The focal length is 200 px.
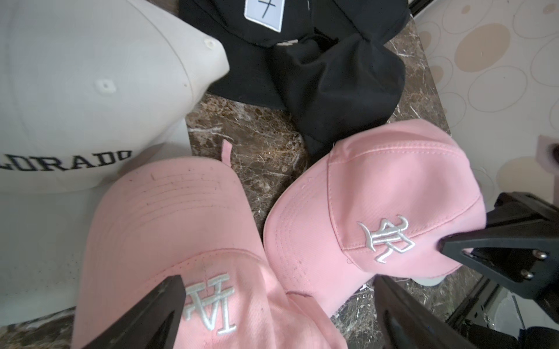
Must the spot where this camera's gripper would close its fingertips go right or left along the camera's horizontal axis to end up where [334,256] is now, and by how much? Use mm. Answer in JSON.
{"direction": "right", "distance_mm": 61}

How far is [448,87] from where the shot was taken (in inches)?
23.07

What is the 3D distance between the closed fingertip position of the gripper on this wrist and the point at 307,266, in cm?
12.7

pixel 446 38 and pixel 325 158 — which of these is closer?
pixel 325 158

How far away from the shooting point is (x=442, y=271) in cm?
19.8

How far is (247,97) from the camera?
0.789 feet

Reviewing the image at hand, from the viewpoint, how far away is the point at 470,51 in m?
0.54

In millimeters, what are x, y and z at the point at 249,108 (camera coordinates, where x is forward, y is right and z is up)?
(250, -35, 78)

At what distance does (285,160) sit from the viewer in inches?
10.21

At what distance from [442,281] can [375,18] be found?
0.51 m

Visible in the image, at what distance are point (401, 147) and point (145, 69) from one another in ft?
0.71

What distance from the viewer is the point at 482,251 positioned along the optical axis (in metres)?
0.20

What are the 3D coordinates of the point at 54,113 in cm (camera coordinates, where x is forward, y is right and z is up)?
(9.4, -10.8, 2.7)

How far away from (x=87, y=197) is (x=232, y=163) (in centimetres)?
12.4

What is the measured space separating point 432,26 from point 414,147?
0.67 metres

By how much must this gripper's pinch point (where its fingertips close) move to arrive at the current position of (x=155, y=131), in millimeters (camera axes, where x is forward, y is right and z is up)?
(45, -88, 79)

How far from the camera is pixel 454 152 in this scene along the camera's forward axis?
0.595 ft

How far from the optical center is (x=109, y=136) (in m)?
0.12

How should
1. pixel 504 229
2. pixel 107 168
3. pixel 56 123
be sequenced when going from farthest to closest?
pixel 504 229, pixel 107 168, pixel 56 123

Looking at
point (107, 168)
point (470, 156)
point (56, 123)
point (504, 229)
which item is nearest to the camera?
point (56, 123)

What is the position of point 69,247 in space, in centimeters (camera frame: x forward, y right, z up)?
(14.3, -15.3, -5.1)

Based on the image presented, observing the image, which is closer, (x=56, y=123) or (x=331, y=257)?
(x=56, y=123)

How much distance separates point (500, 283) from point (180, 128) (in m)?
0.33

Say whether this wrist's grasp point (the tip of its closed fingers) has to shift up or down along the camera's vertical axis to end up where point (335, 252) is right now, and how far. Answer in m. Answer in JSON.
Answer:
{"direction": "down", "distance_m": 0.029}

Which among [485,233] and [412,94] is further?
[412,94]

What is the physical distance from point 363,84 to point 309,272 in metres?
0.20

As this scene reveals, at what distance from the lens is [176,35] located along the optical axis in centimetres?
11.5
